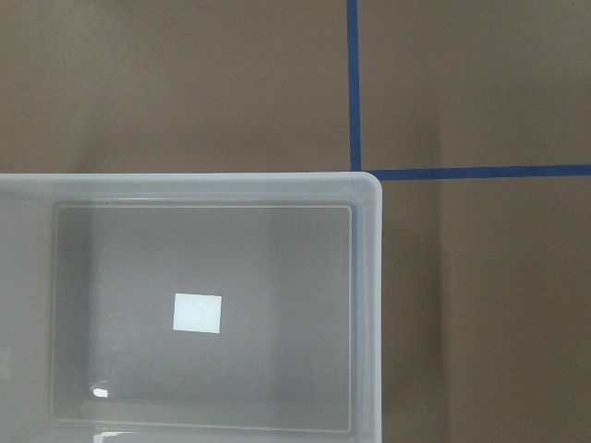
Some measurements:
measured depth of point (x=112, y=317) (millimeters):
417
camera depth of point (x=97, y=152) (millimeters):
425
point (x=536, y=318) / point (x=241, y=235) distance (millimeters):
283
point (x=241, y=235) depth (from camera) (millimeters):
411
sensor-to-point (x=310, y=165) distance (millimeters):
411
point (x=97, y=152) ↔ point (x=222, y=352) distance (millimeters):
231
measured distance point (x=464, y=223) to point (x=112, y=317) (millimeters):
348
